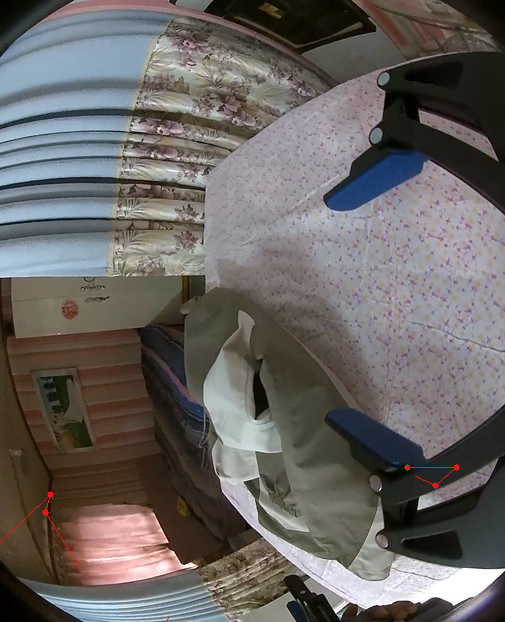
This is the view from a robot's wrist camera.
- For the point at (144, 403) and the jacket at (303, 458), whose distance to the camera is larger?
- The point at (144, 403)
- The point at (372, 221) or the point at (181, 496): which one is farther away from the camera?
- The point at (181, 496)
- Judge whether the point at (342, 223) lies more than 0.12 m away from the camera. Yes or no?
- Yes
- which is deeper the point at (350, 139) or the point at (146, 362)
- The point at (146, 362)
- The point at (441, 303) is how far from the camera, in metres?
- Approx. 0.174 m
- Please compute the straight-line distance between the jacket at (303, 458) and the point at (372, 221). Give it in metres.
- Approx. 0.259 m
